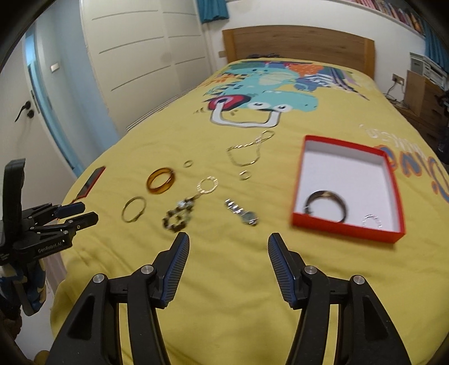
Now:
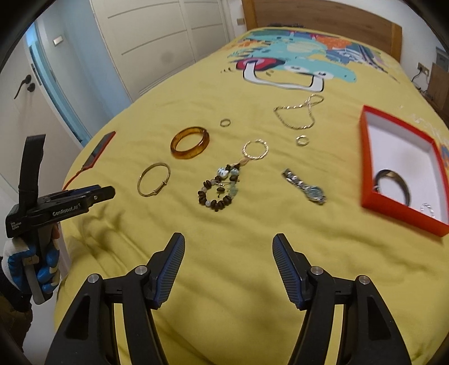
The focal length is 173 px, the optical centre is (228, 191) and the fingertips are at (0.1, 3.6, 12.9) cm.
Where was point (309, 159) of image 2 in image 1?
[248, 190]
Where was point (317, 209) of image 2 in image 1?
[249, 230]
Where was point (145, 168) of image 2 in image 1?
[127, 200]
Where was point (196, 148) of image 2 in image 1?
[164, 185]
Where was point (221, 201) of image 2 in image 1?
[178, 225]
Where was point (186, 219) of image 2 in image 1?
[155, 239]
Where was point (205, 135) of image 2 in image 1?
[172, 175]
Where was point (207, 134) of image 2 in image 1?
[173, 173]
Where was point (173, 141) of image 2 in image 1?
[148, 180]
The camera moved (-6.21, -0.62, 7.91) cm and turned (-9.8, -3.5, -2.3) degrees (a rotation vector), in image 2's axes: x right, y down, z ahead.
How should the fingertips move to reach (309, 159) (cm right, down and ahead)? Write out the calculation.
Match in image 1: (248, 190)
Lens distortion: too large to triangulate
Depth by eye ≈ 23.3 cm
Right of the camera ≈ 12.0 cm
Down from the camera ≈ -4.8 cm
Offset = (right, down, depth) − fingertips = (12.0, -4.8, 23.3) − (0.1, 3.6, 12.9) = (11.9, -8.4, 10.4) cm
If I closed now, would that point be between the fingertips? no
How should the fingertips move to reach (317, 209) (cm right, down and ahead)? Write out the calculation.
Match in image 1: (249, 230)
Lens distortion: too large to triangulate
Depth by eye ≈ 19.2 cm
Right of the camera ≈ 11.0 cm
Down from the camera ≈ 2.2 cm
Offset = (right, down, depth) − fingertips = (11.0, 2.2, 19.2) − (0.1, 3.6, 12.9) = (10.9, -1.4, 6.3) cm
If I closed now, would that point be between the fingertips? no
